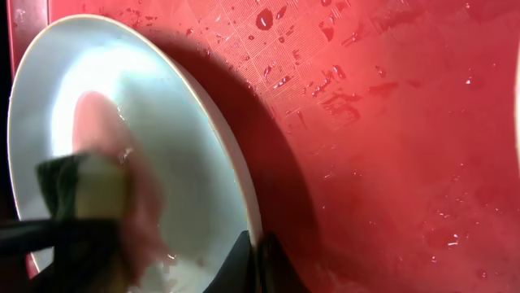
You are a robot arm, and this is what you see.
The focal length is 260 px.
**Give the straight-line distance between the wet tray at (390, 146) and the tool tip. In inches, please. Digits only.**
2

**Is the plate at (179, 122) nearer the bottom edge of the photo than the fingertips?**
no

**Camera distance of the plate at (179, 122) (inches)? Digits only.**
4

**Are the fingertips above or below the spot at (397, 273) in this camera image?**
above

